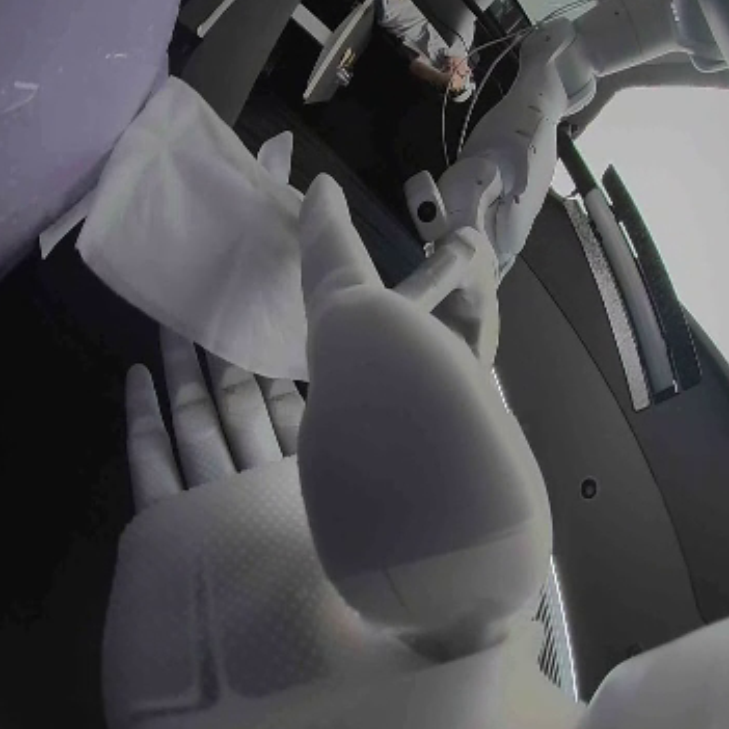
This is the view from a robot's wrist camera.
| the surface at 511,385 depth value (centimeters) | 164 |
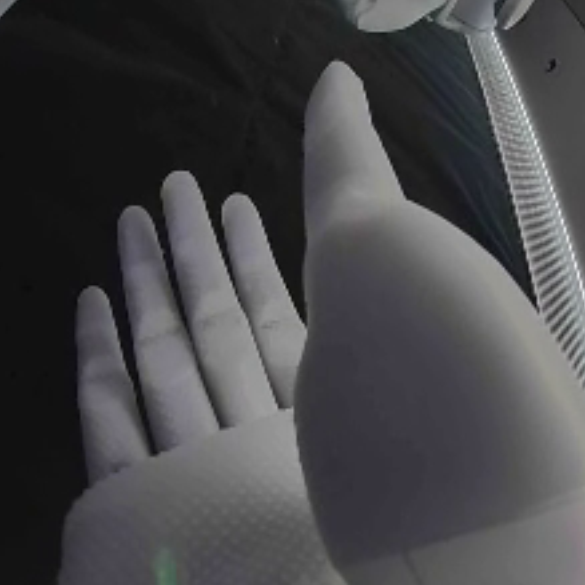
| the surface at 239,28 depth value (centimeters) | 86 |
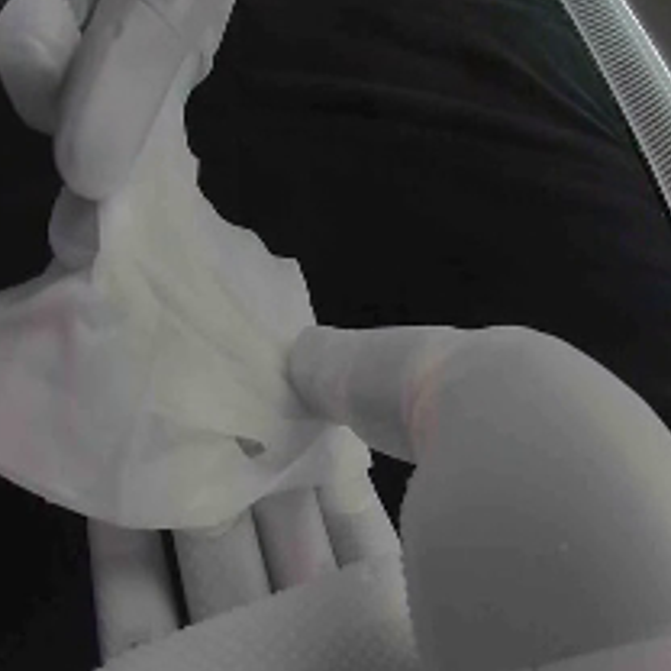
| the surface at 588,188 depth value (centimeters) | 93 |
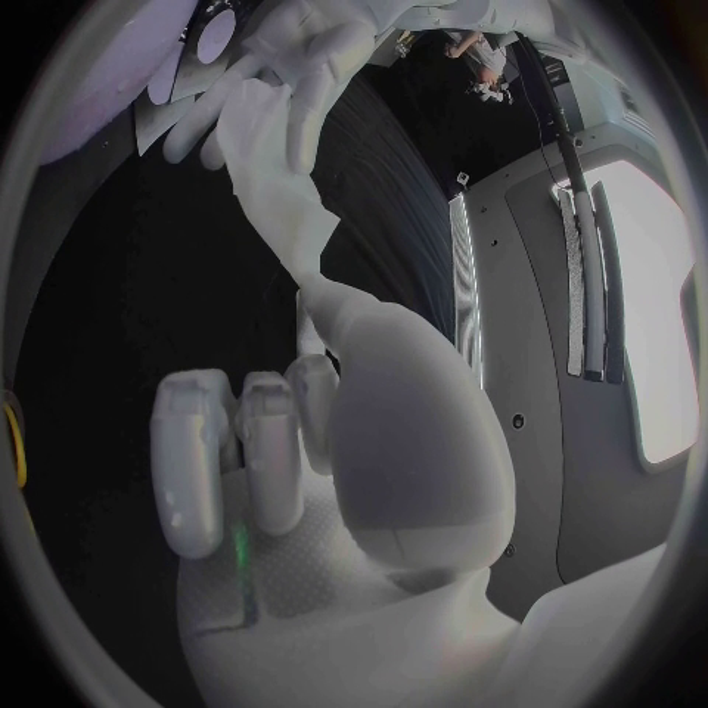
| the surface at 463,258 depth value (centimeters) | 174 |
